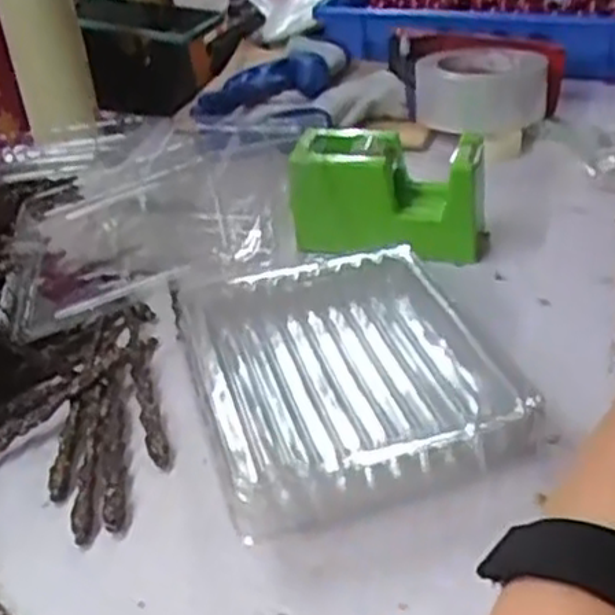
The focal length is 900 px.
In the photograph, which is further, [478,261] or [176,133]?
[176,133]

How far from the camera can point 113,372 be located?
0.54 metres

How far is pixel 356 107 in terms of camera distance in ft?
2.57

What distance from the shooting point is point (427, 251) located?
630 mm

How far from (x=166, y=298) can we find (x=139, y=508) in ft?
0.57

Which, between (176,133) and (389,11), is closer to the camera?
(176,133)

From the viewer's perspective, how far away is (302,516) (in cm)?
39.8

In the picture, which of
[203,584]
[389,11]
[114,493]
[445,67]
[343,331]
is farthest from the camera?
[389,11]

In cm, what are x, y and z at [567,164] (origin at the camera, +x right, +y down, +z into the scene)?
(20.5, -11.3, 71.5)

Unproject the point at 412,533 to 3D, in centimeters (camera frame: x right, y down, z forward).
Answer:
(5.0, 10.7, 42.8)

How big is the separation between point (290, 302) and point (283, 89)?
32.7 centimetres

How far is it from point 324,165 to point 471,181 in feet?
0.32

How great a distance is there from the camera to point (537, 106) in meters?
0.76

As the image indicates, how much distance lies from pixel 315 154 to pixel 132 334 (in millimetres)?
170

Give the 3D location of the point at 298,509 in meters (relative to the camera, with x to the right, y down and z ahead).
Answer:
(-0.004, 0.089, 0.399)

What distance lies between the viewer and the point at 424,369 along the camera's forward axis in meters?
0.48

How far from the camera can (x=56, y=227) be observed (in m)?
0.67

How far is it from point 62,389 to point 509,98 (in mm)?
451

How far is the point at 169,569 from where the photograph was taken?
0.43 meters

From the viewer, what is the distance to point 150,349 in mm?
565

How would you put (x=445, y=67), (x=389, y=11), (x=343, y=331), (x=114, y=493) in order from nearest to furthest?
(x=114, y=493), (x=343, y=331), (x=445, y=67), (x=389, y=11)

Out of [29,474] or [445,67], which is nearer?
[29,474]

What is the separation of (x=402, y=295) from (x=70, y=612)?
0.837 feet
